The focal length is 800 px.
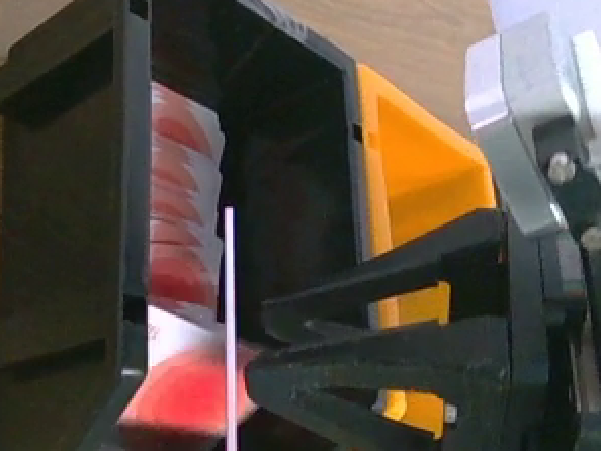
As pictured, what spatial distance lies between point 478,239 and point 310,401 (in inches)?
2.70

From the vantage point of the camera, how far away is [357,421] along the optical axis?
23.5cm

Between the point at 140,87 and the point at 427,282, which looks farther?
the point at 427,282

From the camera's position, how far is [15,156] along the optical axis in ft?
0.865

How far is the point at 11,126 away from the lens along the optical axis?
0.271m

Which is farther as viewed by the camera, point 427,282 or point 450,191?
point 450,191

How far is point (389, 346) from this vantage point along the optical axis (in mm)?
213

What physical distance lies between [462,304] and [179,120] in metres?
0.137

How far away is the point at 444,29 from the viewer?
2.075 feet

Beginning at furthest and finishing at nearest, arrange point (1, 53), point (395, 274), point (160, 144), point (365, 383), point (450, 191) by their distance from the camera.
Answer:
point (450, 191)
point (160, 144)
point (1, 53)
point (395, 274)
point (365, 383)

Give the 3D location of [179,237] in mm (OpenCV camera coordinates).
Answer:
(-46, 5, 298)

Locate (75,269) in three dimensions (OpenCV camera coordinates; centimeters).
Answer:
(-6.3, 1.3, 22.0)

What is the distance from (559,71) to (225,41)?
0.146 m

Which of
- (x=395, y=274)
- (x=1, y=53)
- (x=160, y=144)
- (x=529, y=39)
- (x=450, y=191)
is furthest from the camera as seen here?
(x=450, y=191)

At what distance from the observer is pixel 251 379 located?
230 mm

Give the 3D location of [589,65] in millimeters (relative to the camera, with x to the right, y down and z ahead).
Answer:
(60, -33, 175)

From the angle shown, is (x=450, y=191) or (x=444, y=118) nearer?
(x=450, y=191)

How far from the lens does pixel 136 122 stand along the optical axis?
0.704ft

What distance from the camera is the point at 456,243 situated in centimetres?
24.2

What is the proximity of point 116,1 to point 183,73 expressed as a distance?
8.1 centimetres

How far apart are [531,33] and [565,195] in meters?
0.041

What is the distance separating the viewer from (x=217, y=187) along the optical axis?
329mm

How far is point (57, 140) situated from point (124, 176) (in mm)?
51
